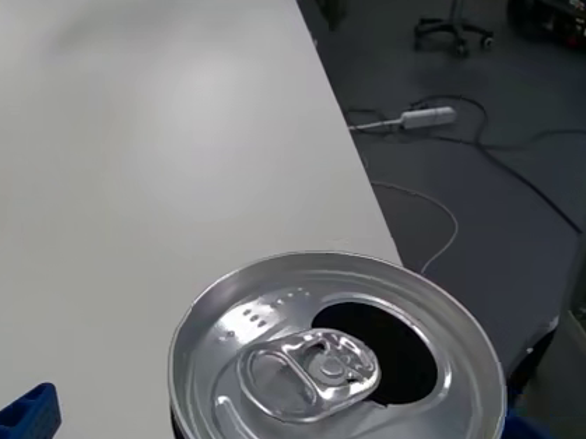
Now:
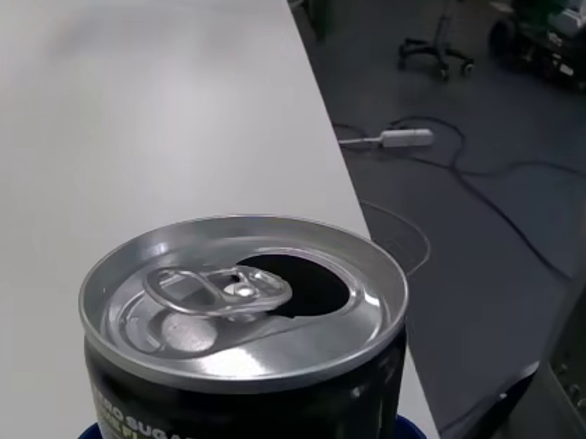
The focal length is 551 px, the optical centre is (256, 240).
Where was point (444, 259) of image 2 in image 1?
[474, 236]
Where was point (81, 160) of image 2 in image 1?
[87, 144]
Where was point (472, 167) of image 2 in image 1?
[497, 141]
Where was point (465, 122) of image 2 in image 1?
[487, 96]
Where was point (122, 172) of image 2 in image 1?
[126, 153]
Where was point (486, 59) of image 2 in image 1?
[505, 31]
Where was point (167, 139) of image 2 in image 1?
[170, 119]
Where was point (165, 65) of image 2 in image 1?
[167, 51]
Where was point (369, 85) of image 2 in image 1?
[386, 69]
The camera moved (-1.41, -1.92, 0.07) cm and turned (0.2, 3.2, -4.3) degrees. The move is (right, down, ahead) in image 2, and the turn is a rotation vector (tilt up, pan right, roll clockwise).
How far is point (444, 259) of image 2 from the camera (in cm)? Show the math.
In image 1: (474, 236)
Lens distortion: small
Without the rotation = (474, 236) rotated by (-0.2, -3.2, 4.3) degrees = (439, 253)
Disparity in y = 253 - 259 = -6 px, too small to triangulate
Estimated depth ~ 164.2 cm
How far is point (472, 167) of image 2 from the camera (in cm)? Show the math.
In image 1: (497, 141)
Lens distortion: small
Without the rotation = (497, 141) rotated by (-0.2, -3.2, 4.3) degrees = (468, 162)
Disparity in y = 162 - 167 = -5 px, too small to triangulate
Estimated depth ~ 208.6 cm
